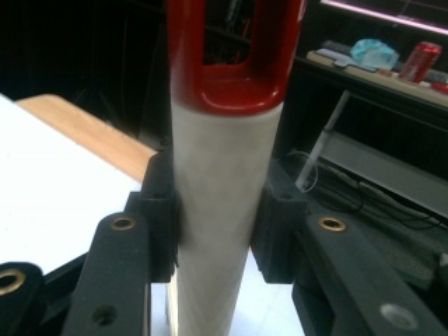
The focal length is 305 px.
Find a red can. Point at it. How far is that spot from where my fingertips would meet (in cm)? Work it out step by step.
Where the fingertips would meet: pixel (209, 191), depth ≈ 11.2 cm
Red can: pixel (419, 59), depth ≈ 87.6 cm
Forward = object depth − fingertip depth = 87.6 − 11.2 = 76.4 cm
Right of the fingertips ≈ 67.3 cm
Down from the fingertips ≈ -32.7 cm
Total distance = √(forward² + right² + down²) = √(76.4² + 67.3² + (-32.7)²) = 106.9 cm
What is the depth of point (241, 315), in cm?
27.0
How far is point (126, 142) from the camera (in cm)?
49.1
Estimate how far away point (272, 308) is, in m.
0.282
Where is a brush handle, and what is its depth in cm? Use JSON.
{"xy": [226, 182], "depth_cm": 7.7}
